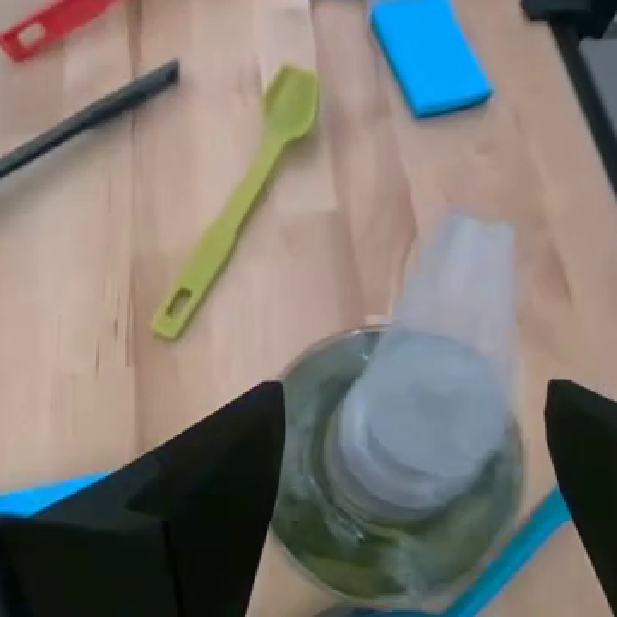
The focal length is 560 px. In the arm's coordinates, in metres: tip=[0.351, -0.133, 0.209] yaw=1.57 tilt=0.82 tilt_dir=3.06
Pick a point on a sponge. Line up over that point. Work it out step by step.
Sponge: pixel (417, 28)
Spot straight below the gripper: (353, 527)
Error right in the picture ≈ 0.041 m
Error up in the picture ≈ 0.354 m
Picture right, in the arm's axes = (cos(yaw), sin(yaw)) = (cos(1.57), sin(1.57)) = (0.001, 1.000)
Picture up, in the arm's axes = (-sin(yaw), cos(yaw)) = (-1.000, 0.001)
Move = error right × picture right + error up × picture up = 0.041 × (0.001, 1.000) + 0.354 × (-1.000, 0.001) = (-0.354, 0.041) m
Goal = tip + move = (0.351, -0.133) + (-0.354, 0.041) = (-0.003, -0.092) m
Distance to move = √((-0.354)² + 0.041²) = 0.356 m
Already lined up (within 0.02 m)? 0.356 ≥ 0.02, so no
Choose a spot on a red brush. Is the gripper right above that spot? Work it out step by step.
Red brush: pixel (47, 26)
Spot straight below the gripper: (353, 527)
Error right in the picture ≈ -0.229 m
Error up in the picture ≈ 0.330 m
Picture right, in the arm's axes = (cos(yaw), sin(yaw)) = (cos(1.57), sin(1.57)) = (0.001, 1.000)
Picture up, in the arm's axes = (-sin(yaw), cos(yaw)) = (-1.000, 0.001)
Move = error right × picture right + error up × picture up = -0.229 × (0.001, 1.000) + 0.330 × (-1.000, 0.001) = (-0.330, -0.229) m
Goal = tip + move = (0.351, -0.133) + (-0.330, -0.229) = (0.021, -0.362) m
Distance to move = √((-0.330)² + (-0.229)²) = 0.402 m
Lined up (within 0.02 m)? 0.402 ≥ 0.02, so no
